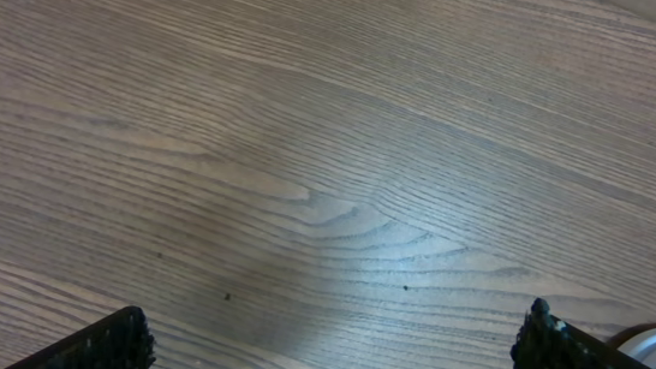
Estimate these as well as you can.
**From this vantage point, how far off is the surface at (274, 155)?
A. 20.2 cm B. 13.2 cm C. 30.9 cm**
C

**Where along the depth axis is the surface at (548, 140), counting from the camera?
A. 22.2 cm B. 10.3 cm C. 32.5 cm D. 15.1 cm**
C

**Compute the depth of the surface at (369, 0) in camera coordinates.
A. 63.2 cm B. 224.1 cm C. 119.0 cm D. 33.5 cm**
D

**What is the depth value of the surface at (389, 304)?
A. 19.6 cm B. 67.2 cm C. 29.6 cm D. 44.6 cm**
C

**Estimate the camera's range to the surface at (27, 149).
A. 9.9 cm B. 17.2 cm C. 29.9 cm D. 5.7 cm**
C

